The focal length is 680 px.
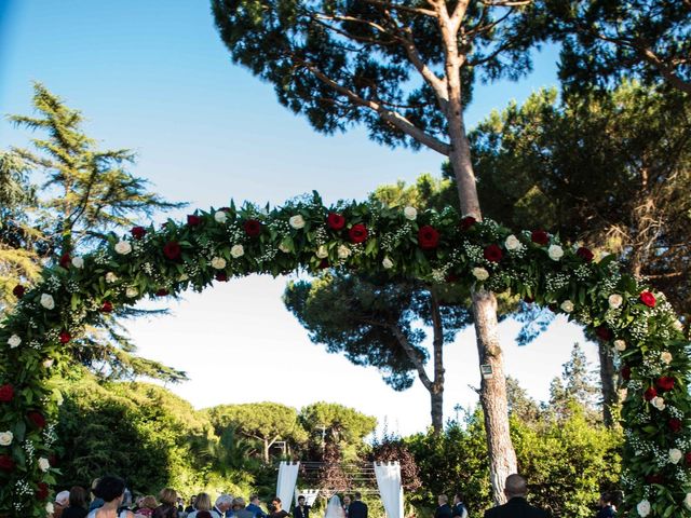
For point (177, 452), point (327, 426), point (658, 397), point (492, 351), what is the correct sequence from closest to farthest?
point (658, 397) < point (492, 351) < point (177, 452) < point (327, 426)

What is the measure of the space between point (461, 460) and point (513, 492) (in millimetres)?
12288

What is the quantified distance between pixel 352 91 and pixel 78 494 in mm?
9887

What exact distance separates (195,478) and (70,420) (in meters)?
4.56

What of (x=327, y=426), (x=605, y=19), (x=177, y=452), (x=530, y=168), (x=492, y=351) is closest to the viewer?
(x=492, y=351)

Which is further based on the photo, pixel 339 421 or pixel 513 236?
pixel 339 421

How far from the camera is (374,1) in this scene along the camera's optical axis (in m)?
12.0

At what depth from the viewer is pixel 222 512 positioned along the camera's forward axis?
22.9 feet

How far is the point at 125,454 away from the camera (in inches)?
649

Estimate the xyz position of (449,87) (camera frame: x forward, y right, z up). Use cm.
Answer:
(1155, 177, 291)

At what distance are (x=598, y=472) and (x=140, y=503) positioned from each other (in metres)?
11.2

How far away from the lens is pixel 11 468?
5.60 m

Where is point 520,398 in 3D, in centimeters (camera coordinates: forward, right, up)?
(5516, 1423, -1134)

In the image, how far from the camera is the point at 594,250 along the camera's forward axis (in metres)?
14.5

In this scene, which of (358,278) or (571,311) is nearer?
(571,311)

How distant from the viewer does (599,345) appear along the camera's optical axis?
17.1 metres

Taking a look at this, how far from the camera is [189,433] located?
19.7m

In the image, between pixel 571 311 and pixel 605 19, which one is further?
pixel 605 19

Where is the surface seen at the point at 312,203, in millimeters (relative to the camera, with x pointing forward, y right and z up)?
(6277, -304, 513)

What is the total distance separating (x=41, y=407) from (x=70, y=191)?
496 inches

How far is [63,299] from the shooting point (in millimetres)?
6043

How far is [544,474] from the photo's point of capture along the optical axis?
15.1m

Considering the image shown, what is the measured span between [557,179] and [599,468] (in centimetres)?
647
